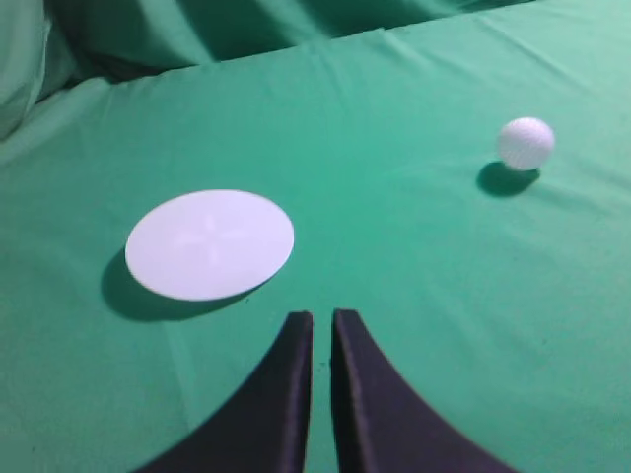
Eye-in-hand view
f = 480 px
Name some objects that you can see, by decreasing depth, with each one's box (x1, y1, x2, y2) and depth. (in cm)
white ball: [498, 117, 555, 170]; 35.6 cm
white round plate: [125, 190, 294, 301]; 34.6 cm

